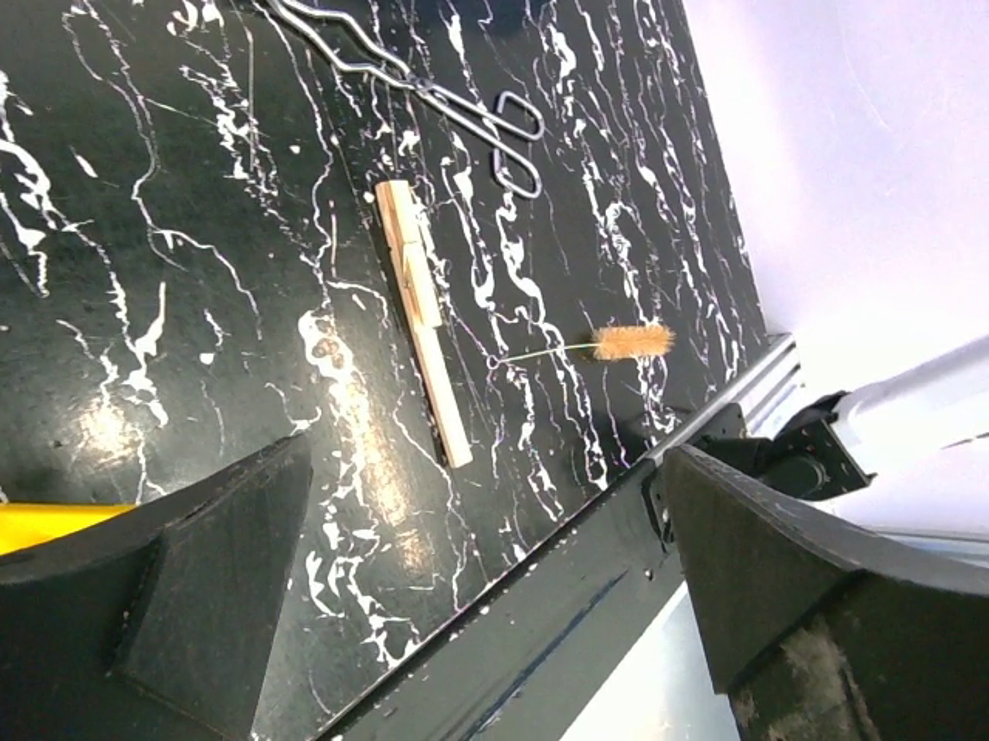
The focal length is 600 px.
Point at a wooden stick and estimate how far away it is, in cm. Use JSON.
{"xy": [396, 204], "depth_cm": 35.1}
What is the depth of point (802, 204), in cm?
71.4
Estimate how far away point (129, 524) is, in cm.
8.8
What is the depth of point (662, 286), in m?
0.577
